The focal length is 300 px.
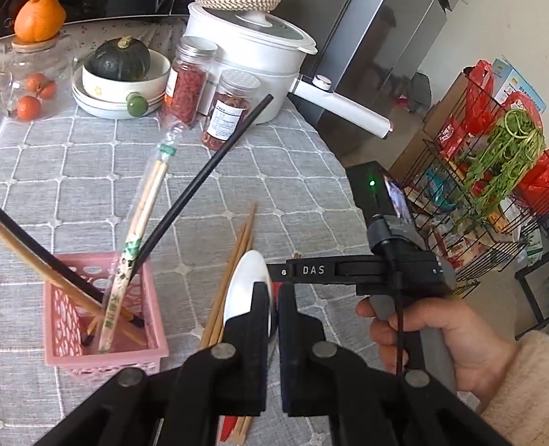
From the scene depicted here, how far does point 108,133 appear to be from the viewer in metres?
0.378

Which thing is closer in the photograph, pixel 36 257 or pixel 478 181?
pixel 36 257

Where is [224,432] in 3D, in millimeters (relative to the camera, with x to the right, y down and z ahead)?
(-42, 177, 207)

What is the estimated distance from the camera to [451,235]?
55.0cm

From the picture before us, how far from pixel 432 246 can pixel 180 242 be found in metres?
0.532

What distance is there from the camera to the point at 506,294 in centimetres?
123.9

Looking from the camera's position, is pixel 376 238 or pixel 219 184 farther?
pixel 219 184

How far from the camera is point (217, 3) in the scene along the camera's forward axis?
0.364 metres

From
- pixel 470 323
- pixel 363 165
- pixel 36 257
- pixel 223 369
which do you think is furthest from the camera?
pixel 363 165

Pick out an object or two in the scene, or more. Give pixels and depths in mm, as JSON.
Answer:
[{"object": "desk", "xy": [56, 182], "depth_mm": 293}]

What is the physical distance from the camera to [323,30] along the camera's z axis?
568mm

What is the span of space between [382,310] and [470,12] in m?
2.927

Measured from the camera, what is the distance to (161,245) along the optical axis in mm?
309

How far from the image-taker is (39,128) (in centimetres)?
32.6

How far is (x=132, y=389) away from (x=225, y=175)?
37.4 centimetres

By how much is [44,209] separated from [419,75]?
2.772m

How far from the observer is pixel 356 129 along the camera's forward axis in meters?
1.043

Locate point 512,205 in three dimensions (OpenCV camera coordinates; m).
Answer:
(0.479, -0.032, 0.464)
